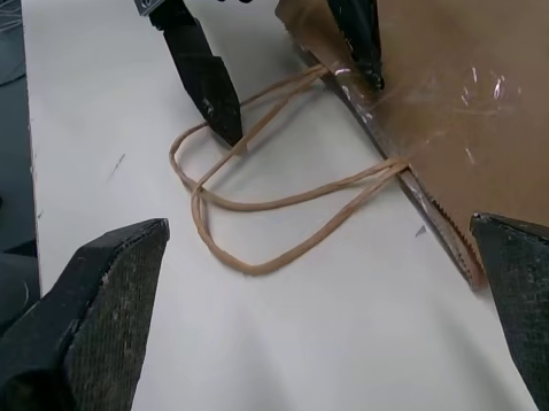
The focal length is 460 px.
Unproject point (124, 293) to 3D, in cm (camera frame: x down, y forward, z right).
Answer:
(1.5, 7.8, -2.6)

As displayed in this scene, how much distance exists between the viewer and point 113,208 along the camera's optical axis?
21.9 cm

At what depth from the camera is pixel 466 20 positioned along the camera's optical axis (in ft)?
0.58

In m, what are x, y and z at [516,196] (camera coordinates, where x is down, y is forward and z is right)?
(-0.003, 0.154, 0.083)

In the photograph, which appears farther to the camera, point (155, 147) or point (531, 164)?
point (155, 147)

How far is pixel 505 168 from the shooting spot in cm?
15.9

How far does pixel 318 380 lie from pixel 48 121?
0.675ft

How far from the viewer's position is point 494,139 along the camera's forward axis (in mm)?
163

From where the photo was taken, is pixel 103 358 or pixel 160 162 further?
pixel 160 162

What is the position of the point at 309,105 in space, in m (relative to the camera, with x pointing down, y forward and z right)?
(-0.054, 0.242, 0.019)

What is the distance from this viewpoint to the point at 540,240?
7.7cm

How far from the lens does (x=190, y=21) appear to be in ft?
0.73

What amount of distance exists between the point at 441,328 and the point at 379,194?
0.07 meters

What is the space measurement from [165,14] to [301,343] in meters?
0.16

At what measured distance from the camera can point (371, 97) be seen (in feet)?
0.68

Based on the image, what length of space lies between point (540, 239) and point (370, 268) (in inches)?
4.41

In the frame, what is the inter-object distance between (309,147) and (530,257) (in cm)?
15.5

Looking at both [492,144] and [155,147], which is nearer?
[492,144]

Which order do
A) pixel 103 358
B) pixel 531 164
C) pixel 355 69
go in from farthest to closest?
pixel 355 69, pixel 531 164, pixel 103 358

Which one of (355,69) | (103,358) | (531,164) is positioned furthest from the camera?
(355,69)

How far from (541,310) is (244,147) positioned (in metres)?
0.17

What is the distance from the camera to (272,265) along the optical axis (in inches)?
7.53

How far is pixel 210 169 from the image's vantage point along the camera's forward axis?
0.739 feet
